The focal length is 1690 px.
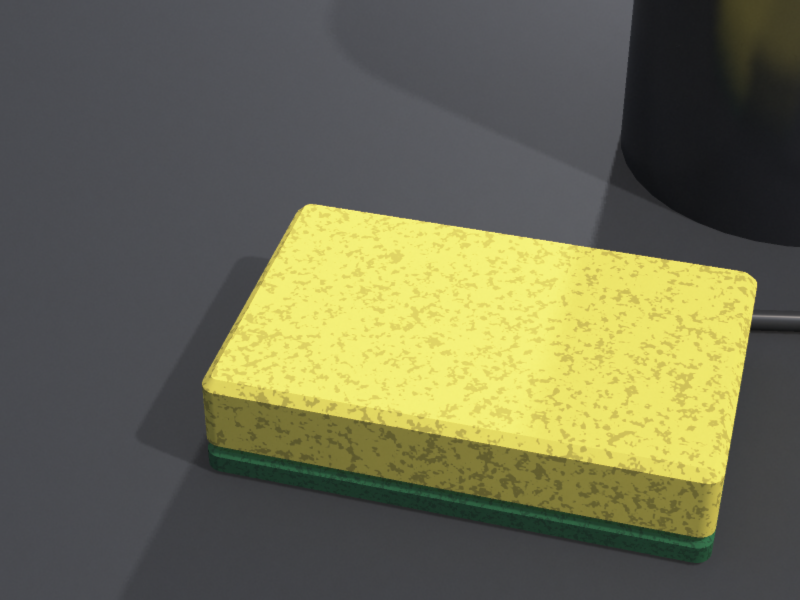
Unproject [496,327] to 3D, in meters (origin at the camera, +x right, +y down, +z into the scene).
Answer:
(0.020, 0.006, 0.348)

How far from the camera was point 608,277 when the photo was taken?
36.1 cm

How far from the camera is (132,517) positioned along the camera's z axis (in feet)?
1.109

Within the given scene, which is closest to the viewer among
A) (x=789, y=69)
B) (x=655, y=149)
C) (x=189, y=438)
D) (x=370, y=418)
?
(x=370, y=418)

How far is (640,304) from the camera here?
35.4 cm

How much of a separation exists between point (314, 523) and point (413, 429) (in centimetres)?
3.0

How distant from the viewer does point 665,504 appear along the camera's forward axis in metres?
0.320

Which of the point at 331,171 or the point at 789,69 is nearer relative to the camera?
the point at 789,69

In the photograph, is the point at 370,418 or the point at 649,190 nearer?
the point at 370,418

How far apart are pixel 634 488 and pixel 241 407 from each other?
79 millimetres

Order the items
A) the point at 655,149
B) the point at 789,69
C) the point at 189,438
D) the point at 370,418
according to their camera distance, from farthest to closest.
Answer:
1. the point at 655,149
2. the point at 789,69
3. the point at 189,438
4. the point at 370,418

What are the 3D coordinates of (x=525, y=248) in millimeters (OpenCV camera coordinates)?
(27, -11, 370)

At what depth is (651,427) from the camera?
323mm

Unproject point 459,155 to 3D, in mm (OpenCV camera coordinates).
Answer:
(16, -38, 444)

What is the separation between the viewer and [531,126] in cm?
45.5

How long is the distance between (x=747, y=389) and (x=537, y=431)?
69 mm

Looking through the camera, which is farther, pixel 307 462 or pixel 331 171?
pixel 331 171

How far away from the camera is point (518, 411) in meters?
0.327

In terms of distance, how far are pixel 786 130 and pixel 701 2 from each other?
3.6cm

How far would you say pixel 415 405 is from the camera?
328 millimetres

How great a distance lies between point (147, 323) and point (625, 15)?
19.4 centimetres

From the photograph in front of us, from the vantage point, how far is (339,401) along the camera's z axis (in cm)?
32.9

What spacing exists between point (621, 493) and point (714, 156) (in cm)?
11.6
